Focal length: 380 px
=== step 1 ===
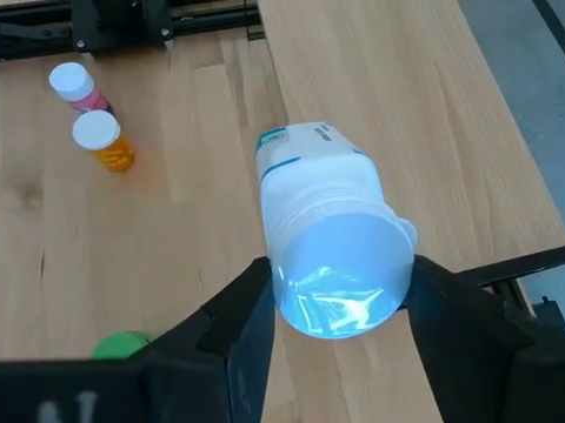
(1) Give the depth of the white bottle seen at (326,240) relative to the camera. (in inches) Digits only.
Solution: 3.3
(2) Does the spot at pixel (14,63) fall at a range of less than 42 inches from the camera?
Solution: yes
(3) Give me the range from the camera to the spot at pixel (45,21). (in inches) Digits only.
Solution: 21.1
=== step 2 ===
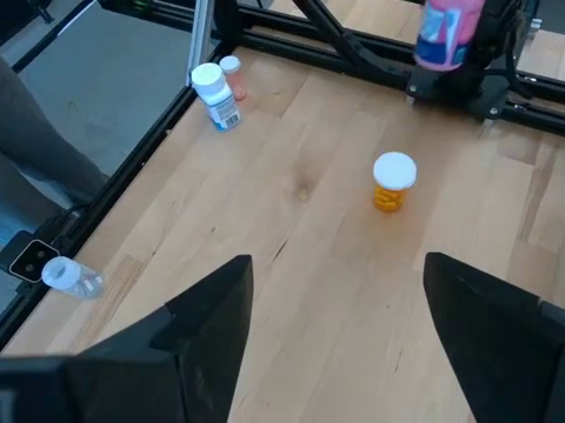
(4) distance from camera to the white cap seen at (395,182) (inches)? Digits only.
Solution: 15.4
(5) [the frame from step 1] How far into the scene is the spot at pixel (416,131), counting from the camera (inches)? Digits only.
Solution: 12.2
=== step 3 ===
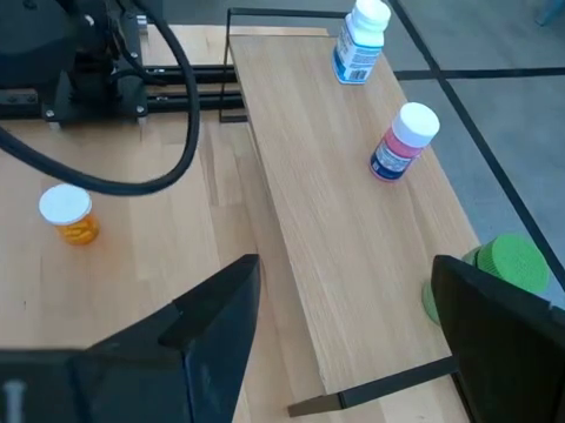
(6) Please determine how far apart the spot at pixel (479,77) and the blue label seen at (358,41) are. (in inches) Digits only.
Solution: 76.0
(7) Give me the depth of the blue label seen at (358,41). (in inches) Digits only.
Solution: 15.7
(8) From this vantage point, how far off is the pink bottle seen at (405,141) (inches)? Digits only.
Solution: 13.3
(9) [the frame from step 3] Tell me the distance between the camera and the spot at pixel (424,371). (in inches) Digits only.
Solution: 10.2
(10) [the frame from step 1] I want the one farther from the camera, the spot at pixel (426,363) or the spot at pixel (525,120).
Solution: spot at pixel (525,120)
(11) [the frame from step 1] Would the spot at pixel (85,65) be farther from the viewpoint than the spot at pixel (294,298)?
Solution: yes
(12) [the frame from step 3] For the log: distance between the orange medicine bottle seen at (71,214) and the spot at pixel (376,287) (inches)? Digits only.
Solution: 12.1
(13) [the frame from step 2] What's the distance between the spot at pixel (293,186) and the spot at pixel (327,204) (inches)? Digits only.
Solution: 2.0
